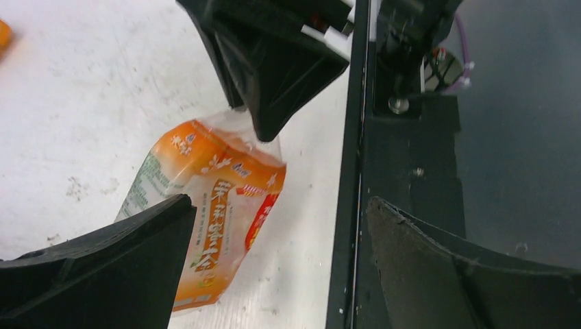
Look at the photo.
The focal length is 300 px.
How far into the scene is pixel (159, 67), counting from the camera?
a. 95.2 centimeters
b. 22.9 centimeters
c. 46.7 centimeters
c
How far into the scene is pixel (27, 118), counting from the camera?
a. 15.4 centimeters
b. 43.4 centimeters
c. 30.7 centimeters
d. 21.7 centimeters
b
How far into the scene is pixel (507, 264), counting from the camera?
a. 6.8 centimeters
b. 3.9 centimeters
a
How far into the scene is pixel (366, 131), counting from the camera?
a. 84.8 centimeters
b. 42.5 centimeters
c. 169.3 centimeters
b
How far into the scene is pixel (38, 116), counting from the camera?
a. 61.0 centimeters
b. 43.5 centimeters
b
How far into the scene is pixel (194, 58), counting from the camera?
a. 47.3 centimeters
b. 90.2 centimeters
a
